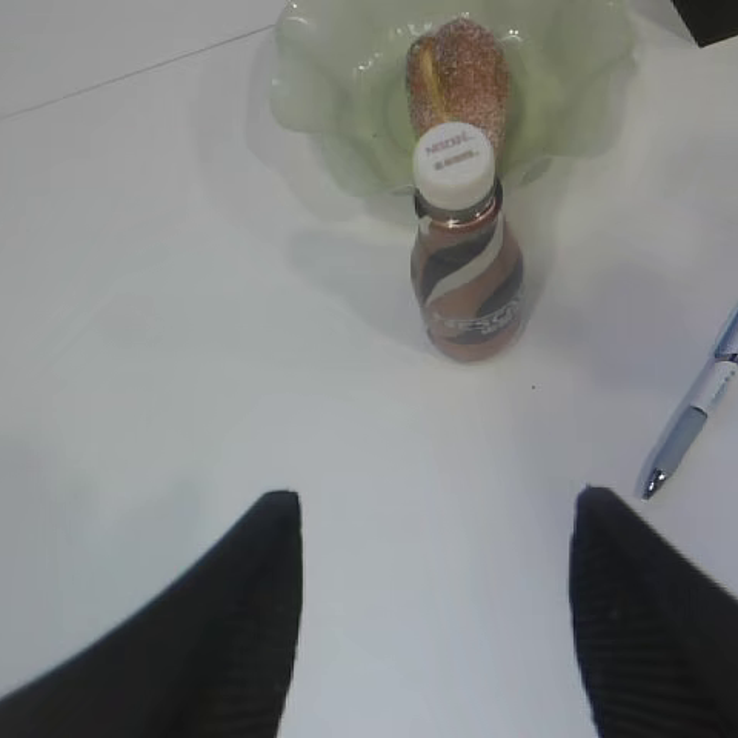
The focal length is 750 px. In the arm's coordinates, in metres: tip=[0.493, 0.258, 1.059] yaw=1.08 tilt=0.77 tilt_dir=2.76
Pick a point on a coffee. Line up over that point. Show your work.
Coffee: at (466, 277)
Going straight down, the gripper lands at: (483, 623)
Gap right in the image ≈ -0.002 m
Gap up in the image ≈ 0.144 m
Image right, in the arm's axes = (cos(yaw), sin(yaw)) = (cos(1.08), sin(1.08)) = (0.471, 0.882)
Image up, in the arm's axes = (-sin(yaw), cos(yaw)) = (-0.882, 0.471)
Move = gap right × image right + gap up × image up = -0.002 × (0.471, 0.882) + 0.144 × (-0.882, 0.471) = (-0.128, 0.066) m
Goal = tip + move = (0.493, 0.258) + (-0.128, 0.066) = (0.365, 0.324) m
Length of the move = √((-0.128)² + 0.066²) = 0.144 m
Lined up to begin with (within 0.02 m)? 0.144 ≥ 0.02, so no
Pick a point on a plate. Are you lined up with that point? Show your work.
Plate: at (328, 93)
Going straight down, the gripper lands at: (483, 623)
Gap right in the image ≈ -0.093 m
Gap up in the image ≈ 0.318 m
Image right, in the arm's axes = (cos(yaw), sin(yaw)) = (cos(1.08), sin(1.08)) = (0.471, 0.882)
Image up, in the arm's axes = (-sin(yaw), cos(yaw)) = (-0.882, 0.471)
Move = gap right × image right + gap up × image up = -0.093 × (0.471, 0.882) + 0.318 × (-0.882, 0.471) = (-0.324, 0.068) m
Goal = tip + move = (0.493, 0.258) + (-0.324, 0.068) = (0.169, 0.326) m
Length of the move = √((-0.324)² + 0.068²) = 0.331 m
Lined up (within 0.02 m)? 0.331 ≥ 0.02, so no
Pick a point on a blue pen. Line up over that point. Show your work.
Blue pen: at (714, 385)
Going straight down, the gripper lands at: (483, 623)
Gap right in the image ≈ 0.125 m
Gap up in the image ≈ 0.120 m
Image right, in the arm's axes = (cos(yaw), sin(yaw)) = (cos(1.08), sin(1.08)) = (0.471, 0.882)
Image up, in the arm's axes = (-sin(yaw), cos(yaw)) = (-0.882, 0.471)
Move = gap right × image right + gap up × image up = 0.125 × (0.471, 0.882) + 0.120 × (-0.882, 0.471) = (-0.047, 0.167) m
Goal = tip + move = (0.493, 0.258) + (-0.047, 0.167) = (0.446, 0.425) m
Length of the move = √((-0.047)² + 0.167²) = 0.173 m
Lined up to begin with (within 0.02 m)? 0.173 ≥ 0.02, so no
